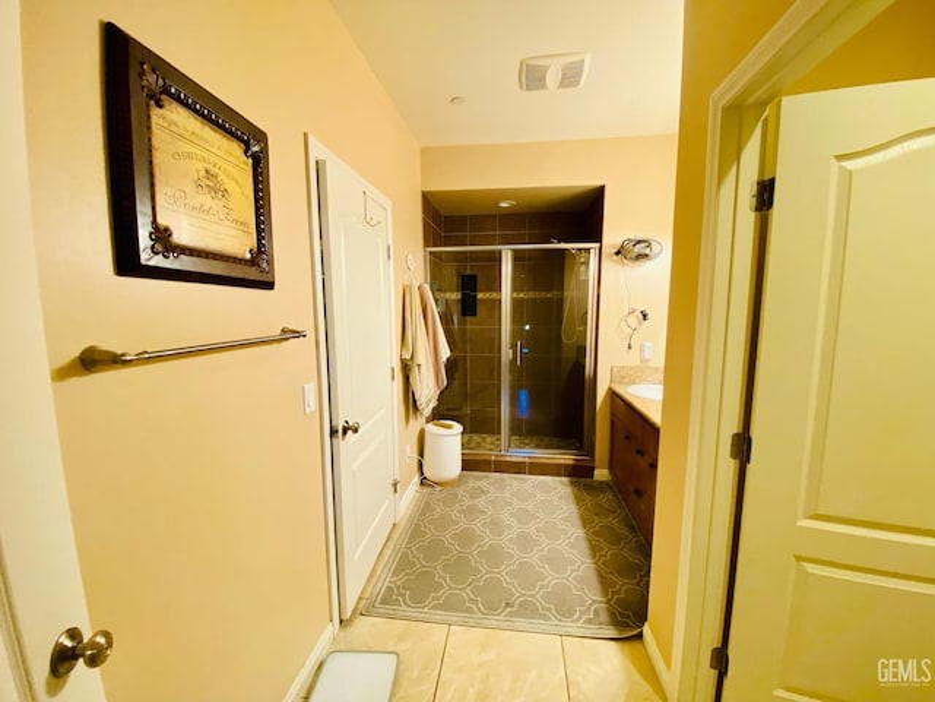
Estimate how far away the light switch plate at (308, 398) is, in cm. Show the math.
Edges: (308, 383), (310, 413)
True span ≈ 12.1 cm
Apparent span = sqrt((310 - 308)^2 + (413 - 383)^2) = 30 px
Focal length ≈ 360 px
Depth = focal length * true span / apparent span = 360 * 12.1 / 30 = 145.2 cm
